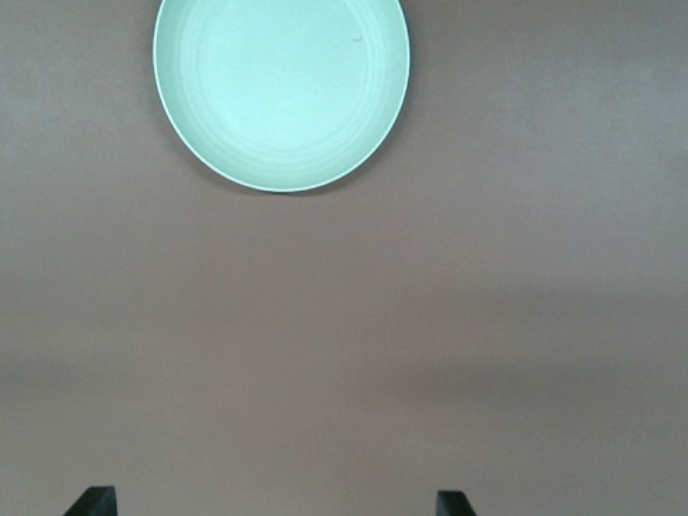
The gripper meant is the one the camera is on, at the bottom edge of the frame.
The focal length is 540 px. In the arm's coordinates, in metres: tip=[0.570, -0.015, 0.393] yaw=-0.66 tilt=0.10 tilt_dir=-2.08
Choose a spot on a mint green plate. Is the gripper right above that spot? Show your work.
Mint green plate: pixel (280, 76)
Where the gripper would land: (297, 282)
Gap right in the picture ≈ -0.011 m
Gap up in the picture ≈ 0.194 m
Picture right, in the arm's axes = (cos(yaw), sin(yaw)) = (cos(-0.66), sin(-0.66)) = (0.790, -0.613)
Picture up, in the arm's axes = (-sin(yaw), cos(yaw)) = (0.613, 0.790)
Move = gap right * picture right + gap up * picture up = -0.011 * (0.790, -0.613) + 0.194 * (0.613, 0.790) = (0.110, 0.160) m
New position = tip + move = (0.570, -0.015) + (0.110, 0.160) = (0.680, 0.145) m
Distance to move = sqrt(0.110^2 + 0.160^2) = 0.194 m
Lined up (within 0.02 m)? 0.194 >= 0.02, so no
